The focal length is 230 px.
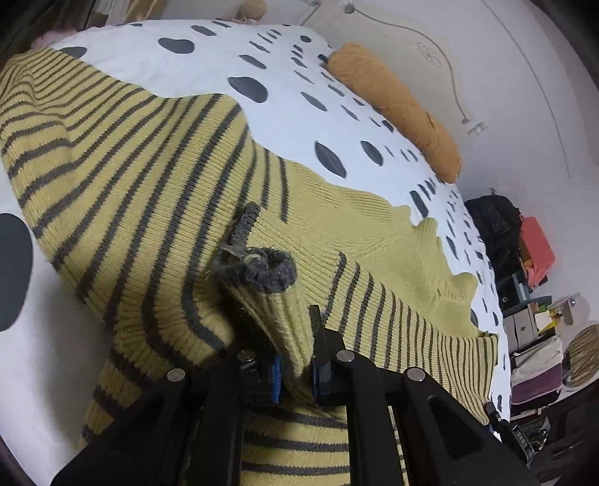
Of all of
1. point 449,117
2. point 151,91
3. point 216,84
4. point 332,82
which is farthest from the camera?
point 449,117

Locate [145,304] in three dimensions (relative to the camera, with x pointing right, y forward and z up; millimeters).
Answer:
(-68, 85, -25)

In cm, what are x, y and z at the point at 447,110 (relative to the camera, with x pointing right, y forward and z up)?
(117.3, 125.4, 108.1)

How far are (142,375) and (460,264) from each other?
0.58 metres

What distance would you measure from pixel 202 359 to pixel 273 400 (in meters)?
0.04

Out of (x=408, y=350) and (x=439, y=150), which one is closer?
(x=408, y=350)

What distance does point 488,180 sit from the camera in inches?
61.25

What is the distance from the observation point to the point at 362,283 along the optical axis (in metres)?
0.17

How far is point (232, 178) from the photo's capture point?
128 millimetres

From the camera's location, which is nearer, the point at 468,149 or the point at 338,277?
the point at 338,277

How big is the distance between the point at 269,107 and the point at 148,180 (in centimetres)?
19.8

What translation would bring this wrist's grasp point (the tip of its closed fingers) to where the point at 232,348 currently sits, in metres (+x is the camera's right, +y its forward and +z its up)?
(-0.030, -0.031, -0.012)

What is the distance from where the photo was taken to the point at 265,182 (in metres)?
0.15

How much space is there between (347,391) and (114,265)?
10.9 centimetres

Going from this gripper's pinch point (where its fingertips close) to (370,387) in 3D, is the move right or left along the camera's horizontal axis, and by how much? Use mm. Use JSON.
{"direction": "right", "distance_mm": 24}

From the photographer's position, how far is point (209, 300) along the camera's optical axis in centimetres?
10.2

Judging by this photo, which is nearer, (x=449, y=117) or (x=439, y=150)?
(x=439, y=150)

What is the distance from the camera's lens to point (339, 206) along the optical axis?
0.644 feet

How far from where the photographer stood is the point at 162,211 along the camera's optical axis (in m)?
0.10

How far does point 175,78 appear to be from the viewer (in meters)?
0.17

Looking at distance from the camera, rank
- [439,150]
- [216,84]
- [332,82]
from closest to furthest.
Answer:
[216,84] → [332,82] → [439,150]

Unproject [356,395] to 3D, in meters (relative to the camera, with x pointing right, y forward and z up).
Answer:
(0.018, 0.059, -0.045)

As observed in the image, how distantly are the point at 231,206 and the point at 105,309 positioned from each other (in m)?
0.09

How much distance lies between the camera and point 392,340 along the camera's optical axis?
0.543 feet

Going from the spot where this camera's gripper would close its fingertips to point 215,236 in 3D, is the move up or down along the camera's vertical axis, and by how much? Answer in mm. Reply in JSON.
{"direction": "up", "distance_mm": 41}

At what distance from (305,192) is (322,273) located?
0.233 ft

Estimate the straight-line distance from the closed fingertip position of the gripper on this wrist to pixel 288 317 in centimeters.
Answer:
5.8
